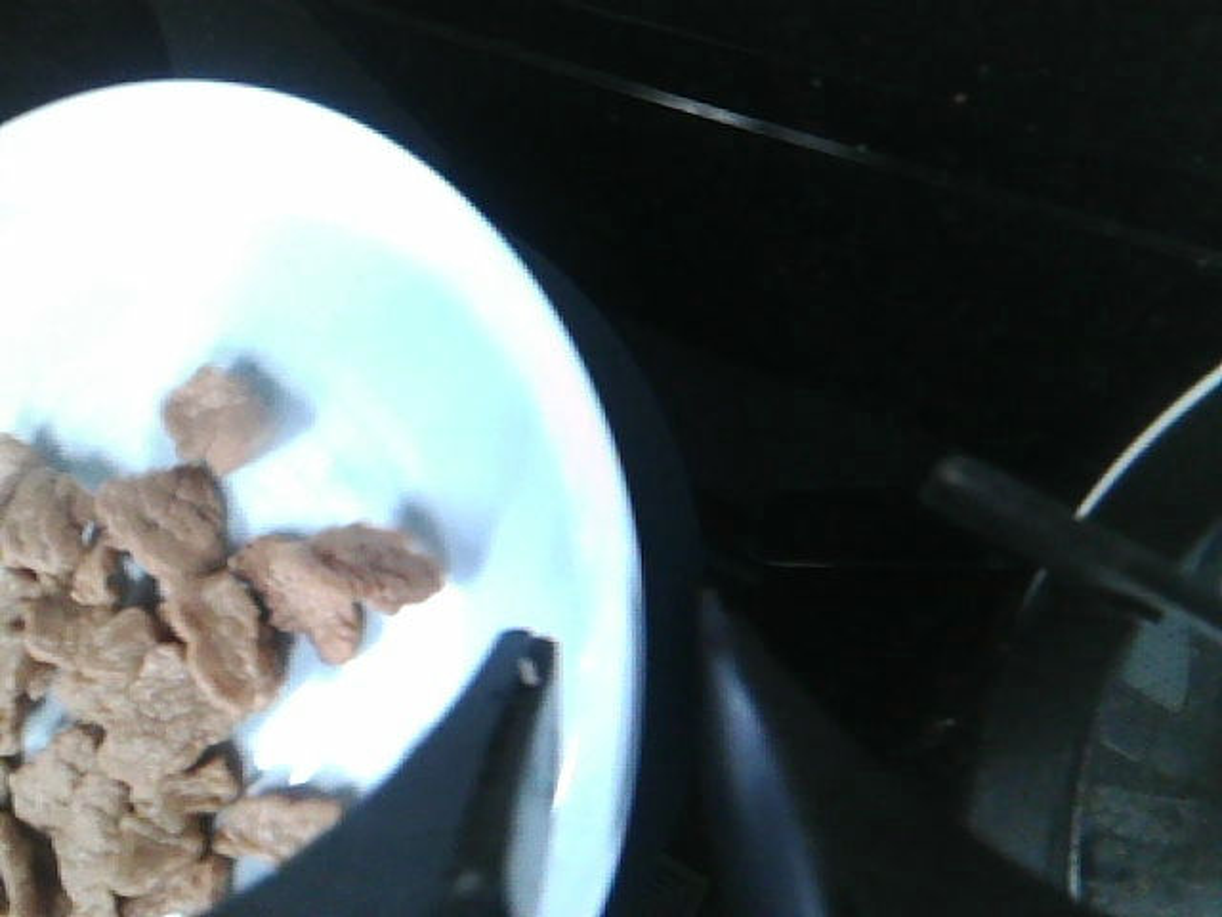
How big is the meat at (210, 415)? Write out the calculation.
Real size: about 1.9 cm
Edge pixels: (184, 384), (249, 460)
Size in the image = sqrt((249 - 184)^2 + (460 - 384)^2) = 100 px
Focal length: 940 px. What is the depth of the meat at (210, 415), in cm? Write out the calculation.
Depth = focal length * real size / size in the image = 940 * 1.9 / 100 = 17.9 cm
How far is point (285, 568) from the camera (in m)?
0.160
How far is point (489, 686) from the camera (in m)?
0.095
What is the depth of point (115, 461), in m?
0.176
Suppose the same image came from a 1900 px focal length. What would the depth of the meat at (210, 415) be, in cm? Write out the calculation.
Depth = focal length * real size / size in the image = 1900 * 1.9 / 100 = 36.1 cm
